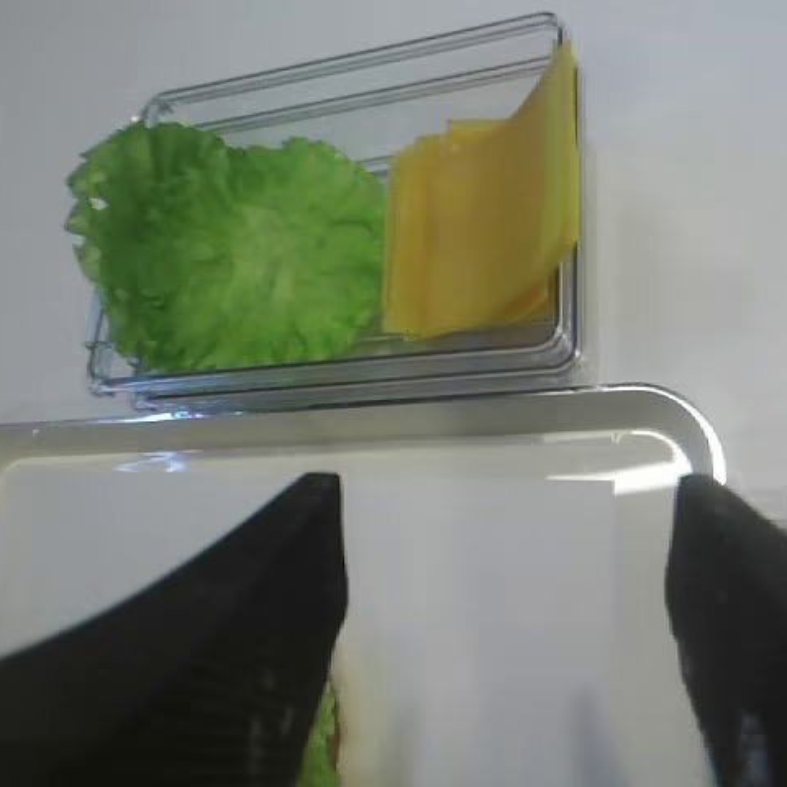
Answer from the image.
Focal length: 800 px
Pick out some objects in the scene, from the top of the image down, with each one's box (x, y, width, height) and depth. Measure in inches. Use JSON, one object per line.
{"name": "clear plastic container", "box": [89, 13, 491, 397], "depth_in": 13.9}
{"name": "yellow cheese slice", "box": [384, 44, 195, 292], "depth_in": 12.2}
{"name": "green lettuce", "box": [66, 123, 319, 248], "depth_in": 13.7}
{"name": "green lettuce", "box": [297, 684, 41, 103], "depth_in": 11.2}

